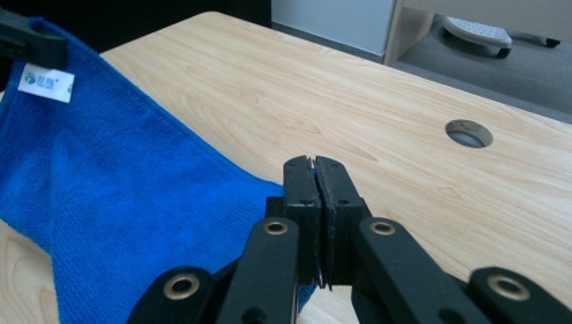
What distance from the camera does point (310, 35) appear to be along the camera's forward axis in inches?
66.97

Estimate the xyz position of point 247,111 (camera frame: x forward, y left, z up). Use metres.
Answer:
(0.375, 0.048, 0.066)

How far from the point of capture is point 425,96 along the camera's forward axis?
0.386 meters

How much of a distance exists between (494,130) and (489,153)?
0.043 metres

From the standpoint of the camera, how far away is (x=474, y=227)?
0.826 ft

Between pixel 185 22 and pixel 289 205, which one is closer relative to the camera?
pixel 289 205

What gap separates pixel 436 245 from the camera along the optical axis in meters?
0.242

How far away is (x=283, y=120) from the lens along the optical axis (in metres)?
0.360

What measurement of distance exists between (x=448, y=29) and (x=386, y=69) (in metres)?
1.629

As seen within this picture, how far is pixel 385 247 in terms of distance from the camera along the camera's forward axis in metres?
0.063

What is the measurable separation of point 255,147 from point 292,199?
25.1cm

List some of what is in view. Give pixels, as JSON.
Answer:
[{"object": "cloth", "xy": [115, 196]}]

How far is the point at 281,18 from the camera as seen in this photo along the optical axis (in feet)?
5.743

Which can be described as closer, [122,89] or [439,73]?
[122,89]

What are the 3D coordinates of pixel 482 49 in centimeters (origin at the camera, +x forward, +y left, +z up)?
(166.9, -113.6, 65.2)

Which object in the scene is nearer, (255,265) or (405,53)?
(255,265)

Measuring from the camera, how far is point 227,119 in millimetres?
365

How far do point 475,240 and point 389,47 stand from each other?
1.439 meters
